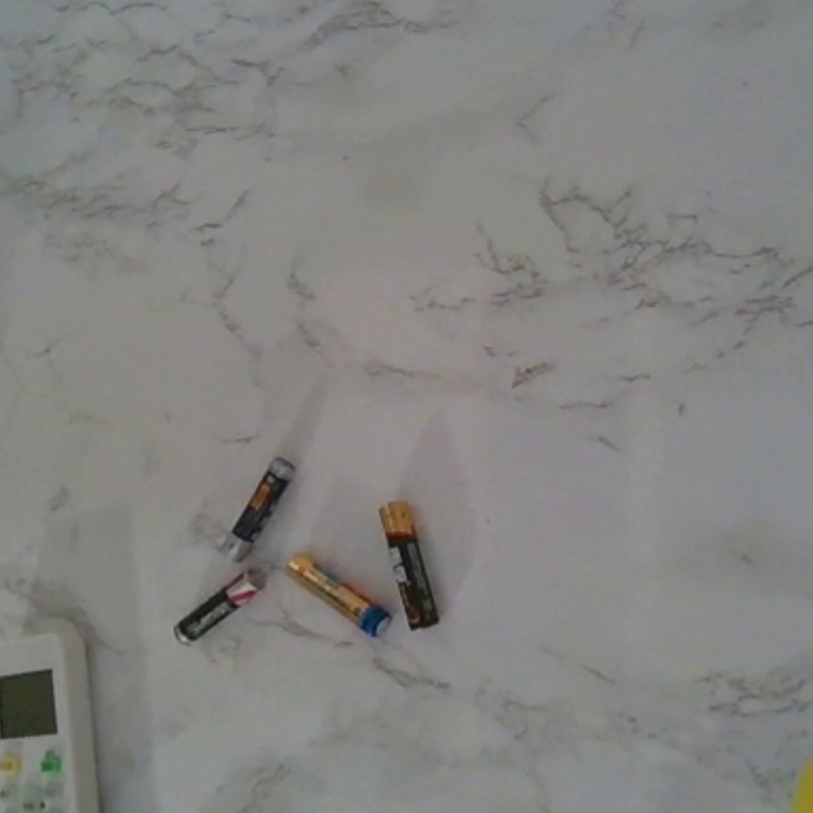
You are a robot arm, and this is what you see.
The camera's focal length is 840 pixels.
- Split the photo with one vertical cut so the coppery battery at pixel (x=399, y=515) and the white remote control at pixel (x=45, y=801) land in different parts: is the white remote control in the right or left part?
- Left
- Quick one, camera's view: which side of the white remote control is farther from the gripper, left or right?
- Left
